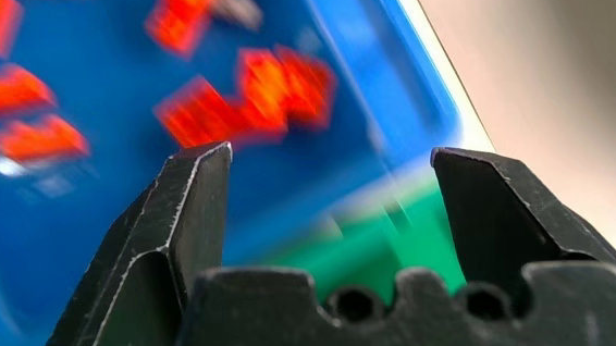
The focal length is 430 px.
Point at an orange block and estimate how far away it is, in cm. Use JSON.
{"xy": [10, 91], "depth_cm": 19.4}
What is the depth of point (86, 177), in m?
0.197
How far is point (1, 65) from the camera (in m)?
0.199
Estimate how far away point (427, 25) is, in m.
0.263
